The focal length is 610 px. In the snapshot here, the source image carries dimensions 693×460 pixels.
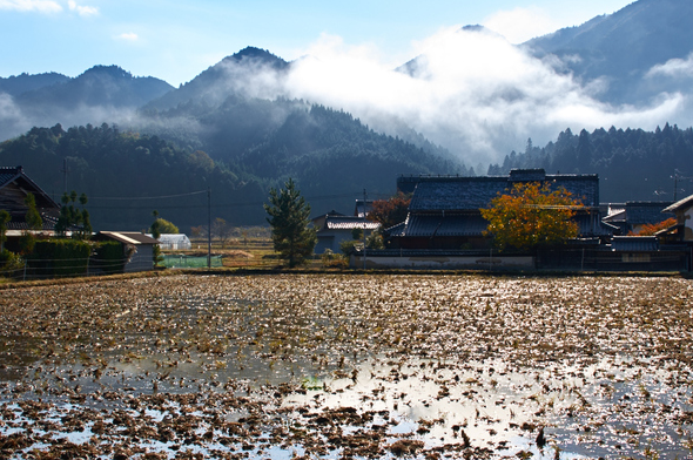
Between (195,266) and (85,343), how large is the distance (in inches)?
1377

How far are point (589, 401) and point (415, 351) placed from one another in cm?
436

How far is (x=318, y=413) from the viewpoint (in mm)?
8452

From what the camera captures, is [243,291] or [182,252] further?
[182,252]

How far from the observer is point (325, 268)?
144 ft

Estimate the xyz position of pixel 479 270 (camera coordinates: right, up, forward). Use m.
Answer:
(8.76, -2.67, 39.69)

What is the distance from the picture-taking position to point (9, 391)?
32.2 feet

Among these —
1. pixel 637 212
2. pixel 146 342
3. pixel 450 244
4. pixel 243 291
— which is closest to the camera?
pixel 146 342

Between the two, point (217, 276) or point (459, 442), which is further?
point (217, 276)

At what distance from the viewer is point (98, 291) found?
87.5ft

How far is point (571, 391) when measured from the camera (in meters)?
9.46

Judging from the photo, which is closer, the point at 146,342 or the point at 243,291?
the point at 146,342

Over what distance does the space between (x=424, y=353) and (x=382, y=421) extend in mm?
4416

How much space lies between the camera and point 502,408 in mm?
8624

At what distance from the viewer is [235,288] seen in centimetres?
2918

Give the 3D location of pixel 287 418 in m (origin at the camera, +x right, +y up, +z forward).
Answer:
(-0.81, -2.58, 8.31)

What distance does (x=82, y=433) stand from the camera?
7.75 meters

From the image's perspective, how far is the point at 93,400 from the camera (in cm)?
922

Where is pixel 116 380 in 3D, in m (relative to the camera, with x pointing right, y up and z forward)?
(-3.90, -2.57, 10.47)

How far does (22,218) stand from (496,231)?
3149 cm

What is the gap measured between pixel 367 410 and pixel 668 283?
27.3 m

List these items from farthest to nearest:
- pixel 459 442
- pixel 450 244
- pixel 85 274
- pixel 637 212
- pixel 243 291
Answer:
pixel 637 212 > pixel 450 244 > pixel 85 274 > pixel 243 291 > pixel 459 442

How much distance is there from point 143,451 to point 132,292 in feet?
67.1
